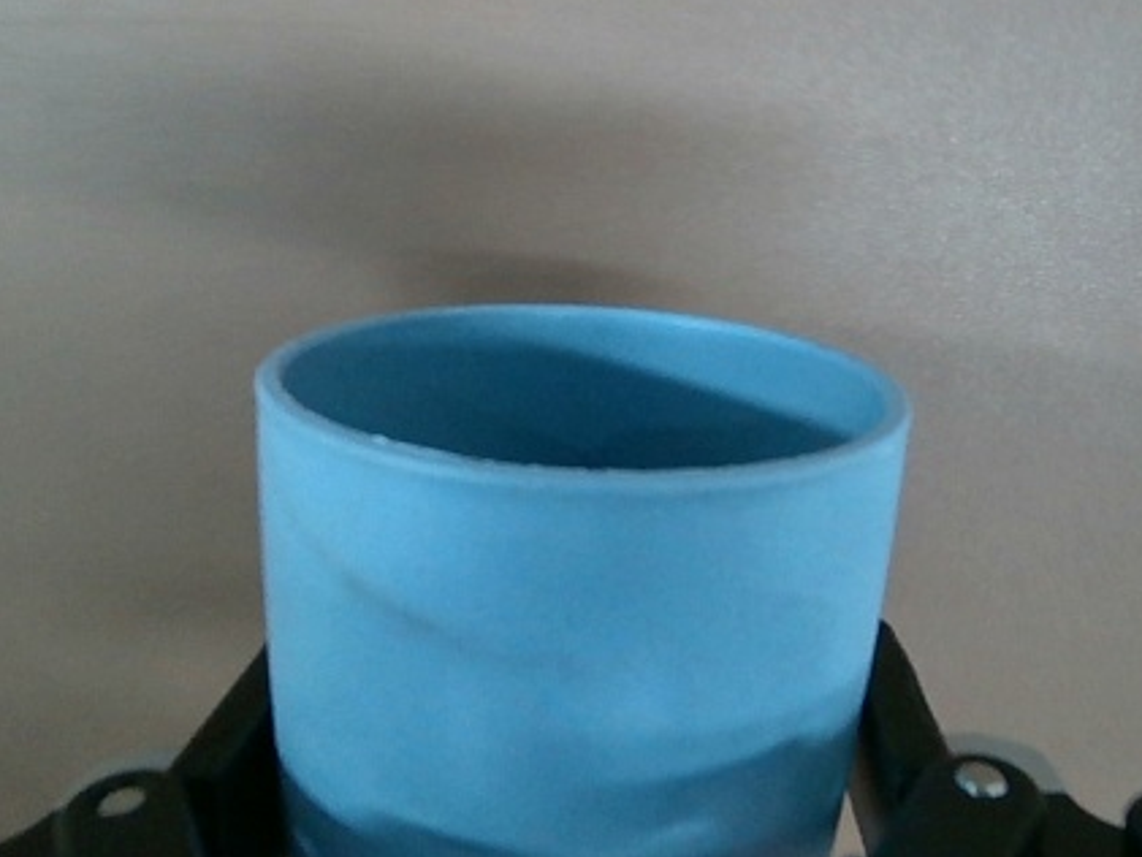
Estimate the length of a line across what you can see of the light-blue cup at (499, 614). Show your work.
True size ≈ 6.8 cm
Edge pixels: (267, 614), (877, 614)
Size in pixels = 877 - 267 = 610 px
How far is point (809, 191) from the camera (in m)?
0.225
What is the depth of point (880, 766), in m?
0.125
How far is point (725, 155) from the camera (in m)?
0.225
